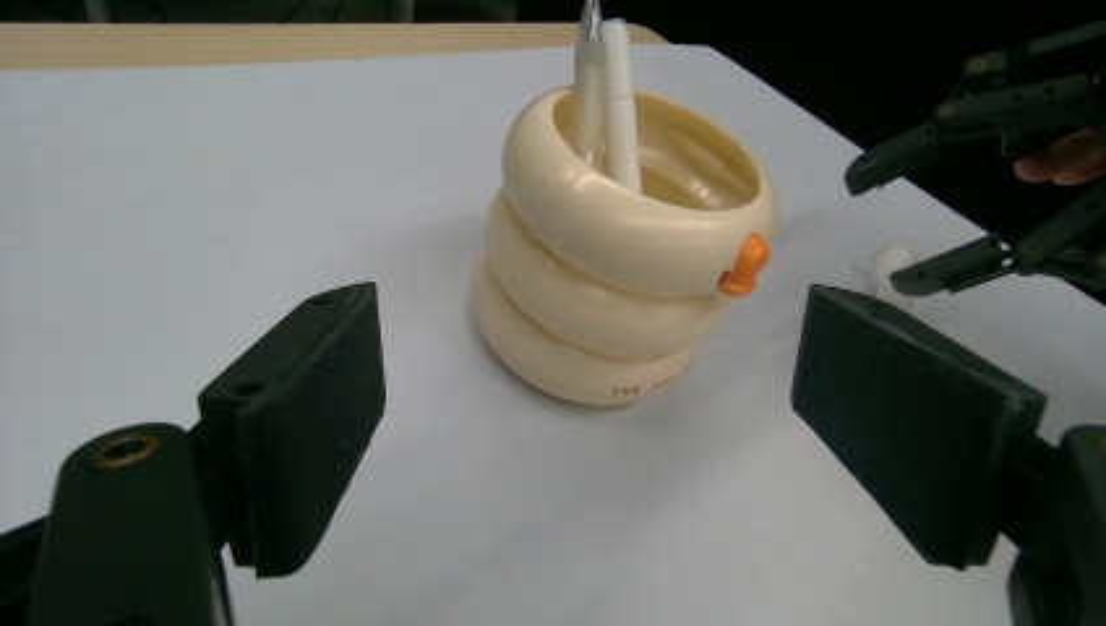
Judging by the image, how wide do you think the cup is, in centimetres? Tell me briefly. Answer: Edge to edge, the cup spans 9.7 cm.
Of the white pen located at (619, 121) and the cup, which has the smaller depth? Answer in a sentence. Answer: Between the white pen located at (619, 121) and the cup, the one that comes first in depth is the cup.
